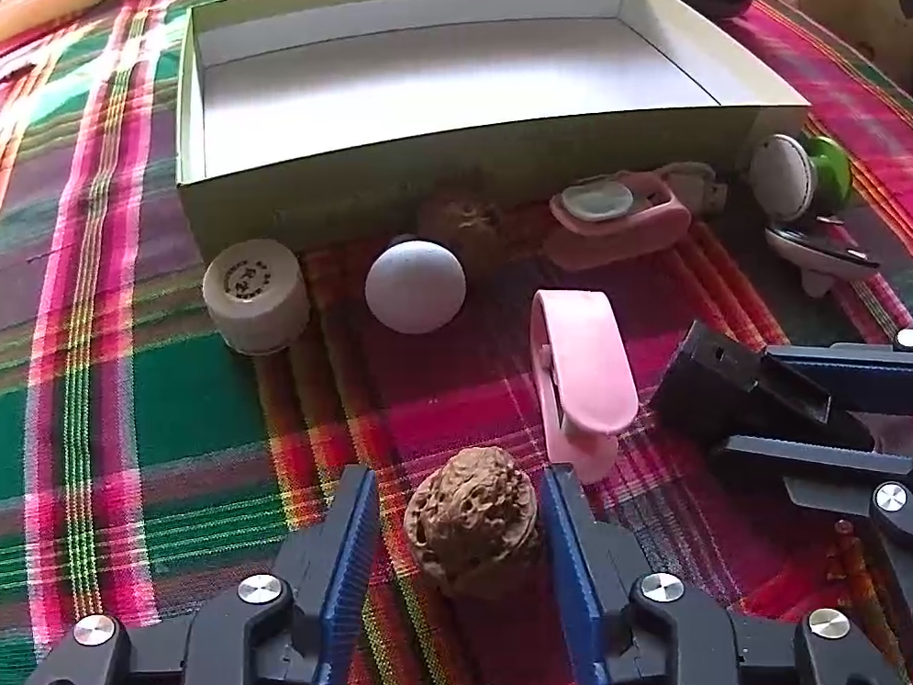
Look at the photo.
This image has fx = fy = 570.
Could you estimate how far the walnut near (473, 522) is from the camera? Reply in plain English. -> Seen from the camera, the walnut near (473, 522) lies at a depth of 100 millimeters.
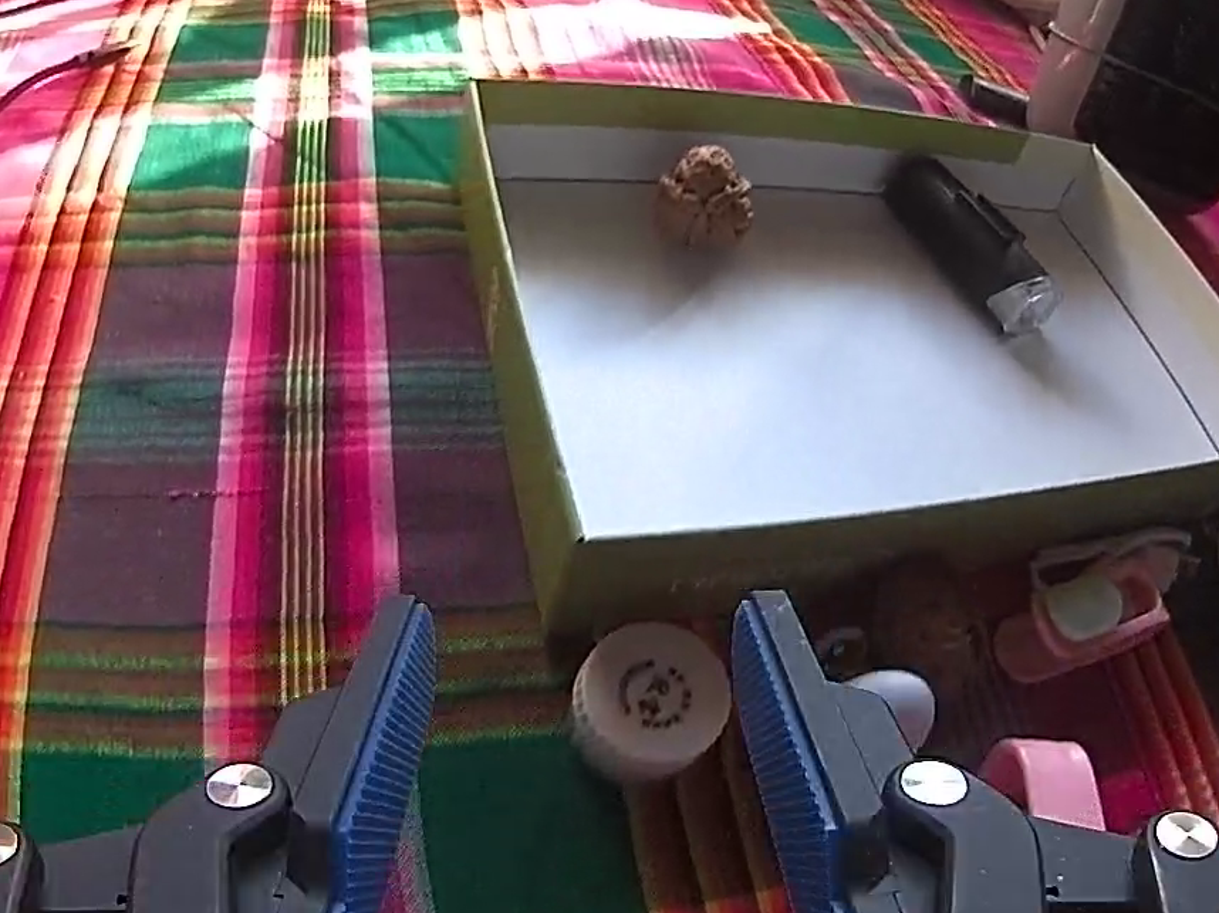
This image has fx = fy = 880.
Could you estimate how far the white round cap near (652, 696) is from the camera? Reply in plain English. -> Seen from the camera, the white round cap near (652, 696) lies at a depth of 143 millimeters.
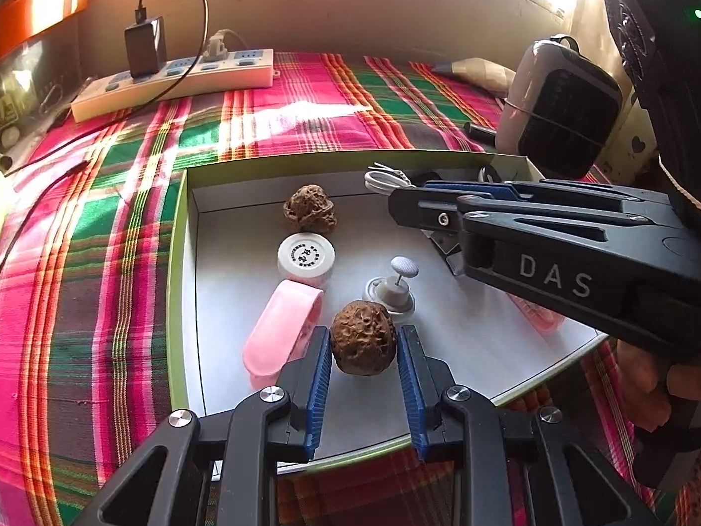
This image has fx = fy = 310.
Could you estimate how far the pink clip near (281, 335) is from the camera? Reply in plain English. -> Seen from the camera, the pink clip near (281, 335) lies at a depth of 109 millimeters.
